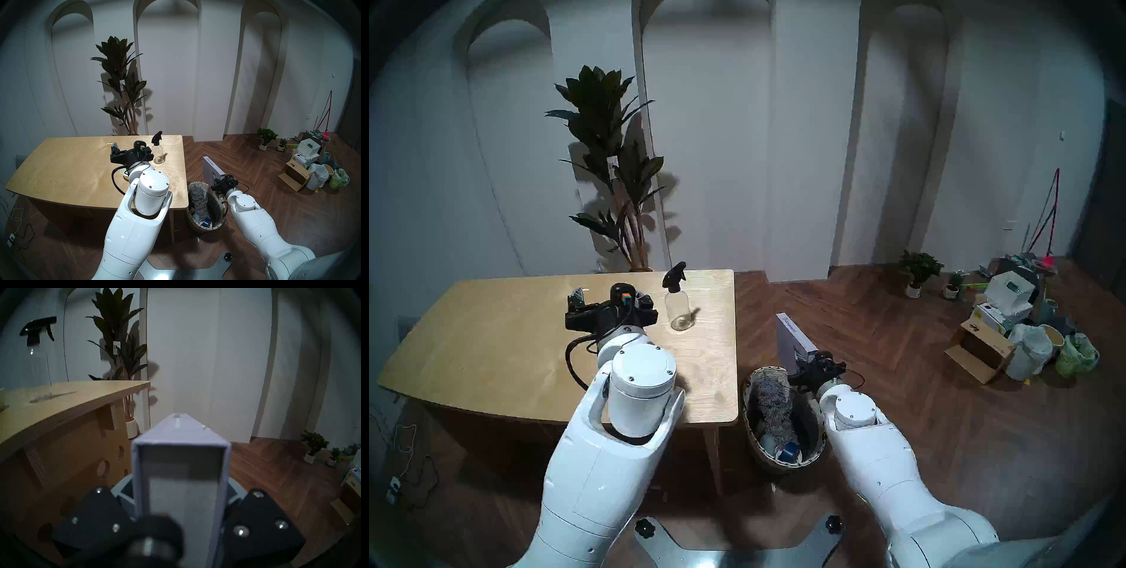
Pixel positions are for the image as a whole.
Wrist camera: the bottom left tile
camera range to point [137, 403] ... 1.62 meters.
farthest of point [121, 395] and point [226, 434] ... Point [226, 434].
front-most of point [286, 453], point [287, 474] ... Point [287, 474].
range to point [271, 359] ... 1.36 meters.
